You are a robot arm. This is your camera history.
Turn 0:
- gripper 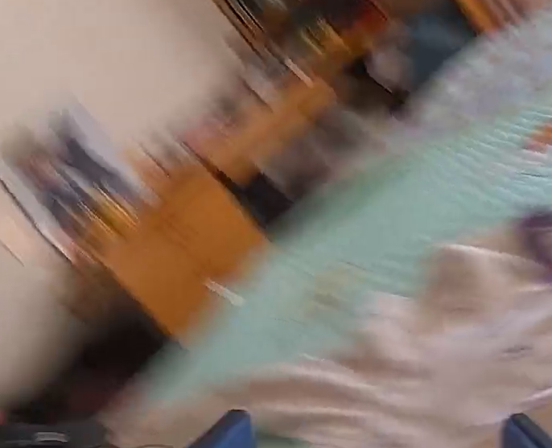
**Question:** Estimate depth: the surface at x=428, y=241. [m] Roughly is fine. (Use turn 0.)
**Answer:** 0.6

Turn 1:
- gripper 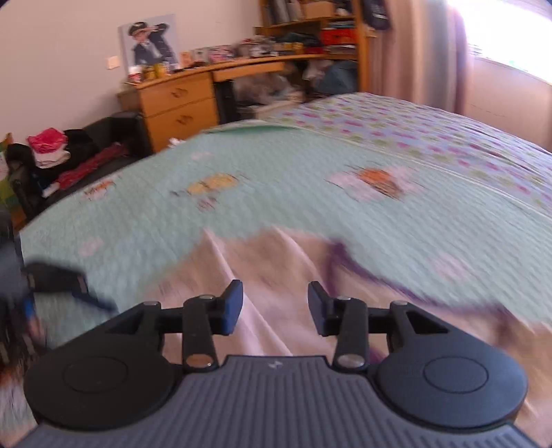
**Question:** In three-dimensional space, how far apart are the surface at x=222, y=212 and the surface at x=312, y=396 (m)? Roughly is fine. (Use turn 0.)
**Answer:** 1.3

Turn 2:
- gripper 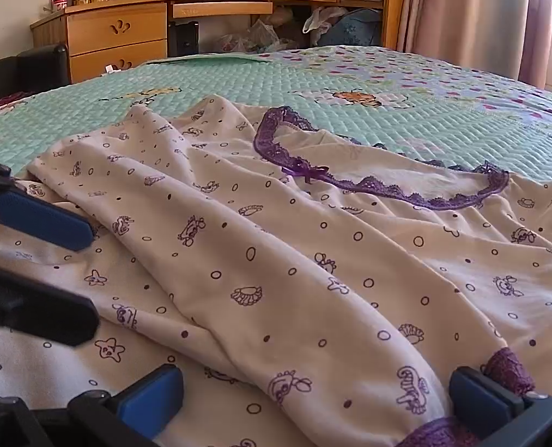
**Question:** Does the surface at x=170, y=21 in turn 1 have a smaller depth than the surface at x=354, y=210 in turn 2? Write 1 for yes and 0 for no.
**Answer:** 0

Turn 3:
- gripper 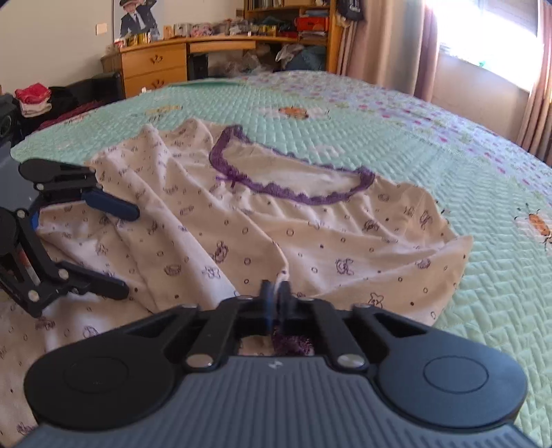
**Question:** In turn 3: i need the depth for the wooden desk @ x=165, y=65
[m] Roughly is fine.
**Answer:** 1.2

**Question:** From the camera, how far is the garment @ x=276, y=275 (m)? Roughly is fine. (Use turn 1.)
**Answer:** 0.3

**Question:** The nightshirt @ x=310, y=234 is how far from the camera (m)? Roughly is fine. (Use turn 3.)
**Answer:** 0.2

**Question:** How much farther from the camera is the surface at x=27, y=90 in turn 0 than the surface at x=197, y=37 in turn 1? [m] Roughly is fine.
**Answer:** 0.6

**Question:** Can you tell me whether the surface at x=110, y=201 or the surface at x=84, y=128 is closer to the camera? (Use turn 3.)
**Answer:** surface at x=110, y=201

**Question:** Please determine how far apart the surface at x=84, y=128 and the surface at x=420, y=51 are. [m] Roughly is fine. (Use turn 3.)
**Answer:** 2.1

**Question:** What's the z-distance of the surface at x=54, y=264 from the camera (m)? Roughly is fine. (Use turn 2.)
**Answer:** 0.2

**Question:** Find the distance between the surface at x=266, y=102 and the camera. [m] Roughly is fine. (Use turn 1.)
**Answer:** 1.9

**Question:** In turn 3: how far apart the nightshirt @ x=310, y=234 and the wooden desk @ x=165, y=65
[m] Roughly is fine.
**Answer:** 1.5

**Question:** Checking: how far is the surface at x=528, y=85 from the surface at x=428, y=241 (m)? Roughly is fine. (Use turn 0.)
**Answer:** 0.5

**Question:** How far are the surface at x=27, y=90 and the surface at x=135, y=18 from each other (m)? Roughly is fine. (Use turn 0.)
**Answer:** 0.6

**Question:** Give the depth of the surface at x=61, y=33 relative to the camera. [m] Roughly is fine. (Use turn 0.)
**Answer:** 2.2

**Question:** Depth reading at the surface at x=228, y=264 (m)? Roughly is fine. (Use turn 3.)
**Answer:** 0.2

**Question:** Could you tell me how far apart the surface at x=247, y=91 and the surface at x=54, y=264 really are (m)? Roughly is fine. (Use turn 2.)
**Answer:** 0.4

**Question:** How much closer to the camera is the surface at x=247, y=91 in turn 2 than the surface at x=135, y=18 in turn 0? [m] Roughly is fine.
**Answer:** 1.9

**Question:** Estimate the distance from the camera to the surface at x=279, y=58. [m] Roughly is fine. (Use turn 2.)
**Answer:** 1.0

